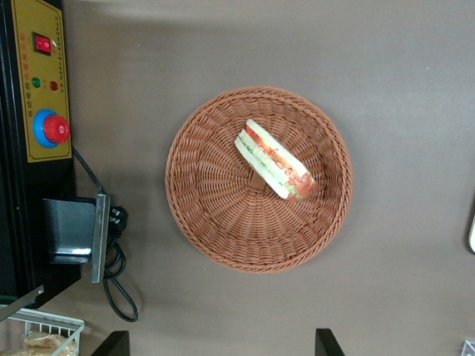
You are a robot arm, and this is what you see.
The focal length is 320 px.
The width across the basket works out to 29.6 centimetres.
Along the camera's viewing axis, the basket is 56.0 centimetres out.
